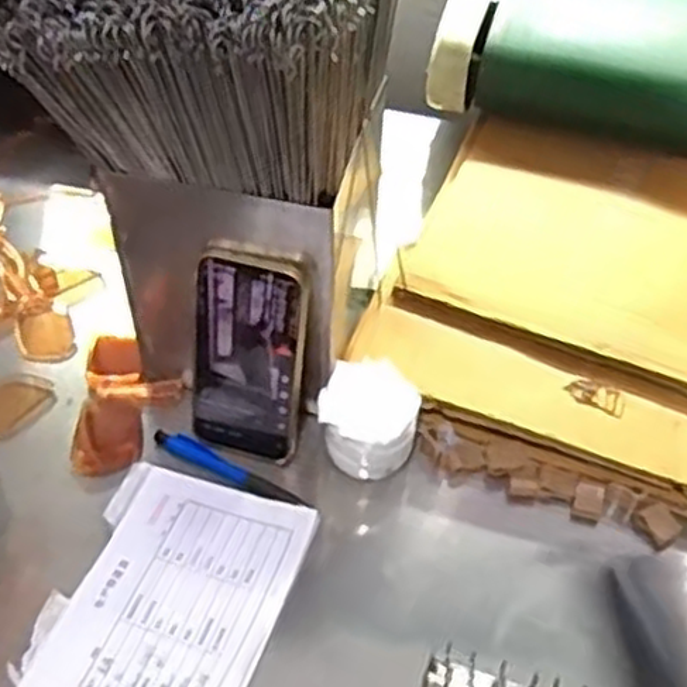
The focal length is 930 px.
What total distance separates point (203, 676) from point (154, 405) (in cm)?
22.6

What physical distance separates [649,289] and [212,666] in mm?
438

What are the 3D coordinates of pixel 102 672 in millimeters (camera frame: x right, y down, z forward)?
(-146, 199, 565)

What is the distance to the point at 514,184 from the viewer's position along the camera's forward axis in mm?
829

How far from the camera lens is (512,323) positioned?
0.721 meters

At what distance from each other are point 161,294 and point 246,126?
0.300 m

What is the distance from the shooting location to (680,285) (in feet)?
2.434

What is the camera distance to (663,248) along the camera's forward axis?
770mm

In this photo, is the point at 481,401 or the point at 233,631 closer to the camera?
the point at 233,631

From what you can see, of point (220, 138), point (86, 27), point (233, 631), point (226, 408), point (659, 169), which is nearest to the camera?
point (86, 27)

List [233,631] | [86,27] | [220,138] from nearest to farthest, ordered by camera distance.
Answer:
[86,27]
[220,138]
[233,631]

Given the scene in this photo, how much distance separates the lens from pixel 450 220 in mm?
801

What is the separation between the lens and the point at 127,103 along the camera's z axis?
52.1cm

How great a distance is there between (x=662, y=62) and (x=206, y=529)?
580 mm

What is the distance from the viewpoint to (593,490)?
0.659m

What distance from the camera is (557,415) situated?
66.9 centimetres

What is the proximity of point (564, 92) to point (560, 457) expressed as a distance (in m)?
0.374

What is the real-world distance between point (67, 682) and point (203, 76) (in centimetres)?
36.2

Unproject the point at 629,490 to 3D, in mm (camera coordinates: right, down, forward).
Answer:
(200, 103, 649)

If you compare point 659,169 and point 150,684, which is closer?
point 150,684

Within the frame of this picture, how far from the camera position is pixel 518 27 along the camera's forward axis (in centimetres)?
85.0

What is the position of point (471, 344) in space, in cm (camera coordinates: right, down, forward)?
(9.9, 0.1, 71.3)

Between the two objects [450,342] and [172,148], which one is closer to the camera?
[172,148]
